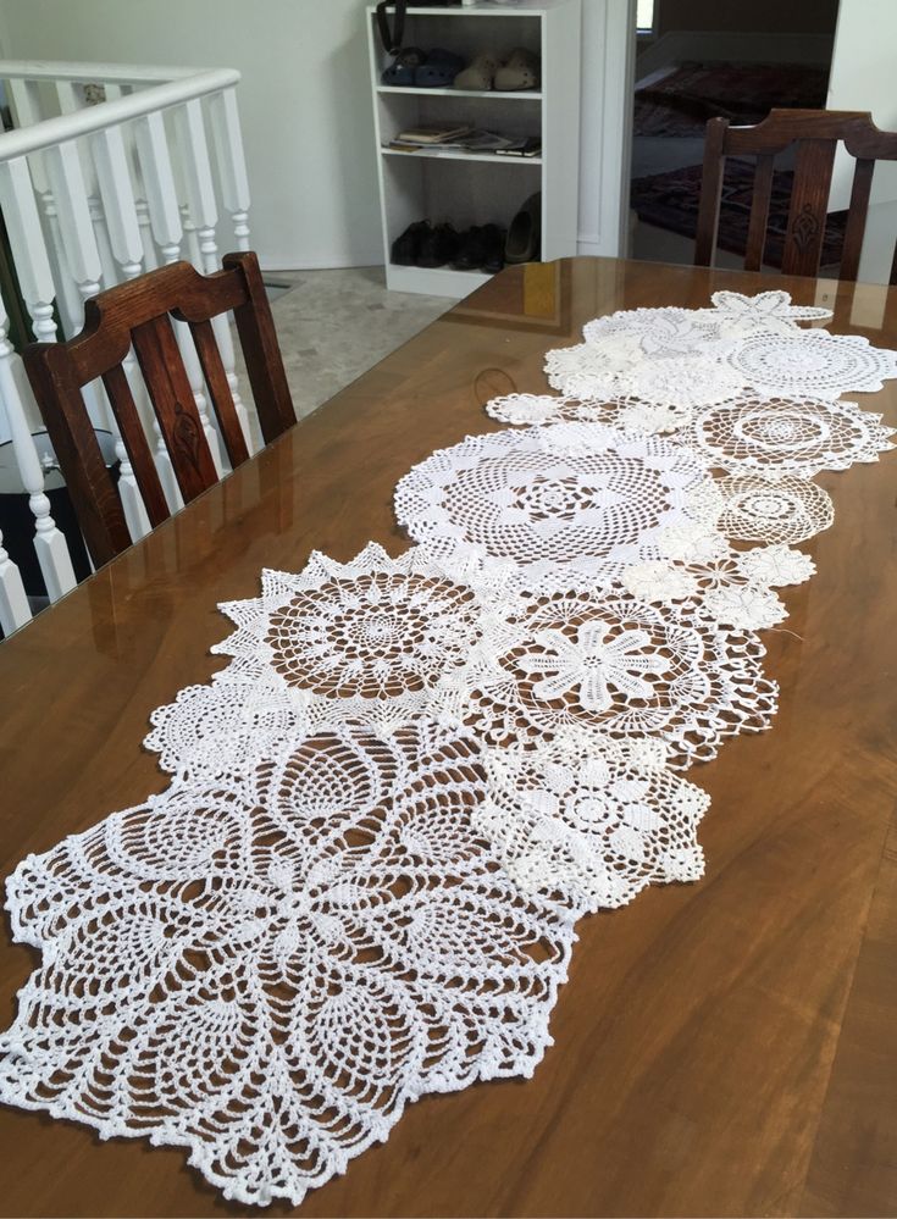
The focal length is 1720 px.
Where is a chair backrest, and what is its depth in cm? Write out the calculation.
Location: (162, 387)
Edges: (72, 502), (255, 258)
Apparent span = √((255 - 72)² + (502 - 258)²) = 305 px
Real span ≈ 51.0 cm
Distance = focal length · real span / apparent span = 1720 · 51.0 / 305 = 287.6 cm
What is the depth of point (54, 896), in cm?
234.3
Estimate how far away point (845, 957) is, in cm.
228.4
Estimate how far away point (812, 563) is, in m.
2.669
